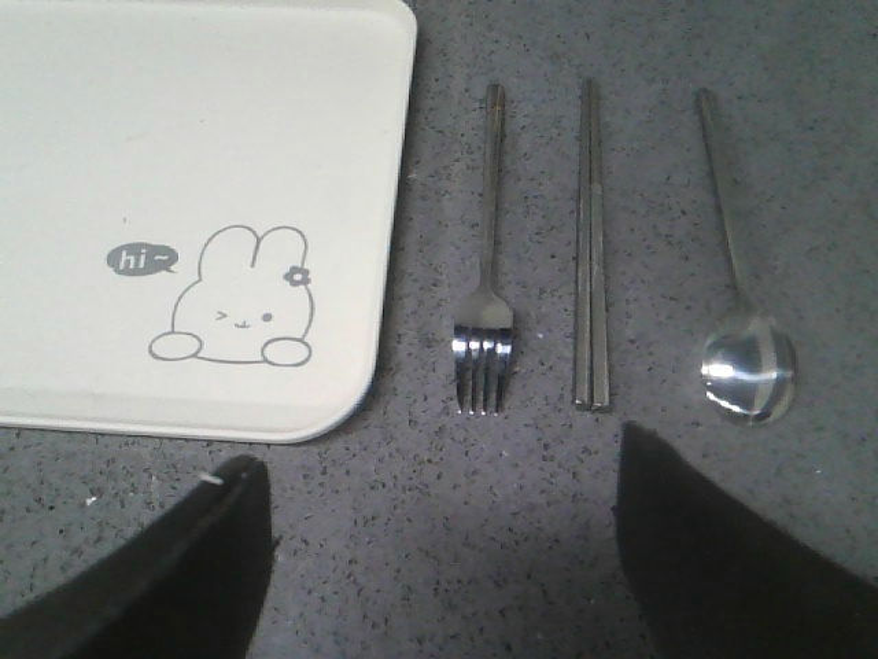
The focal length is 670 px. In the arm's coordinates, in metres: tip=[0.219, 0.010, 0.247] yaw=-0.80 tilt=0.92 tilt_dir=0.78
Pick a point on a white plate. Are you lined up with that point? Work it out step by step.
White plate: pixel (199, 151)
Where the gripper would land if lowered vertically: (460, 620)
Error right in the picture ≈ -0.123 m
Error up in the picture ≈ 0.214 m
Picture right, in the arm's axes = (cos(yaw), sin(yaw)) = (cos(-0.80), sin(-0.80)) = (0.697, -0.717)
Picture up, in the arm's axes = (-sin(yaw), cos(yaw)) = (0.717, 0.697)
Move = error right * picture right + error up * picture up = -0.123 * (0.697, -0.717) + 0.214 * (0.717, 0.697) = (0.068, 0.237) m
Goal = tip + move = (0.219, 0.010) + (0.068, 0.237) = (0.287, 0.247) m
Distance to move = sqrt(0.068^2 + 0.237^2) = 0.247 m
Lined up (within 0.02 m)? 0.247 >= 0.02, so no
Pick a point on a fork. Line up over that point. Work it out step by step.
Fork: pixel (483, 316)
Where the gripper would land if lowered vertically: (460, 620)
Error right in the picture ≈ 0.013 m
Error up in the picture ≈ 0.115 m
Picture right, in the arm's axes = (cos(yaw), sin(yaw)) = (cos(-0.80), sin(-0.80)) = (0.697, -0.717)
Picture up, in the arm's axes = (-sin(yaw), cos(yaw)) = (0.717, 0.697)
Move = error right * picture right + error up * picture up = 0.013 * (0.697, -0.717) + 0.115 * (0.717, 0.697) = (0.092, 0.071) m
Goal = tip + move = (0.219, 0.010) + (0.092, 0.071) = (0.311, 0.081) m
Distance to move = sqrt(0.092^2 + 0.071^2) = 0.116 m
Lined up before moving (within 0.02 m)? 0.116 >= 0.02, so no
